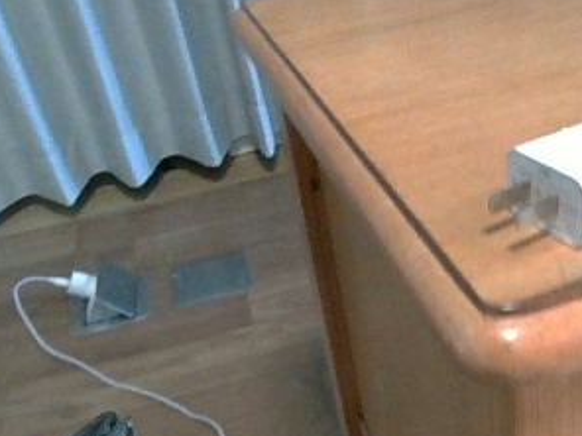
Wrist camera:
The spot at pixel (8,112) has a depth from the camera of 151.9 cm.
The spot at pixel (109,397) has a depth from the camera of 107.1 cm.
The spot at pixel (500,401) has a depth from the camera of 25.9 cm.
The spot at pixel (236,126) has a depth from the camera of 169.2 cm.
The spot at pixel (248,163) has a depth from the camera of 171.5 cm.
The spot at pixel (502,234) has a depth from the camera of 25.1 cm.
